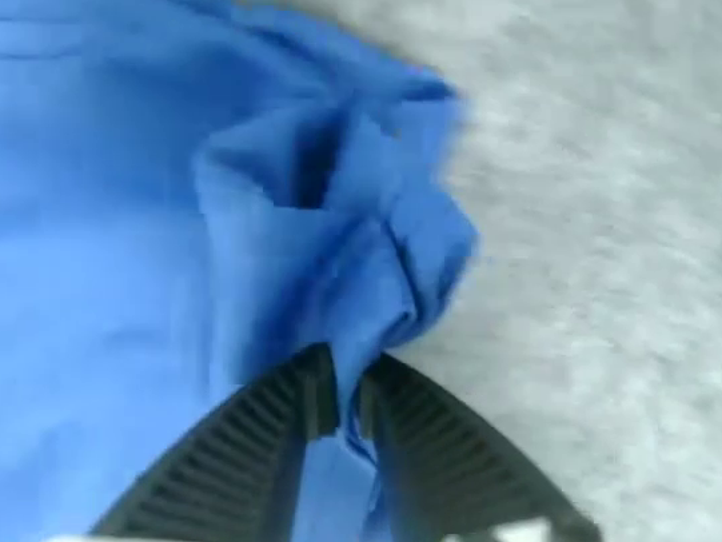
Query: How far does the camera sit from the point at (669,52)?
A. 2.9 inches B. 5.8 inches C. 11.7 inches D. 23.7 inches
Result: B
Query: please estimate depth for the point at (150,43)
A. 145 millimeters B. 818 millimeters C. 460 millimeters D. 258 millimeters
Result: A
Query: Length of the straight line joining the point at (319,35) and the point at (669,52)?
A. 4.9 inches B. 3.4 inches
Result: B
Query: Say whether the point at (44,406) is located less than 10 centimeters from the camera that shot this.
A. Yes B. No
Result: B
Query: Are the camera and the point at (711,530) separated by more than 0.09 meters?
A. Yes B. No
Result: A
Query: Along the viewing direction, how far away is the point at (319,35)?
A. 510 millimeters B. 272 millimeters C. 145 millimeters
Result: C
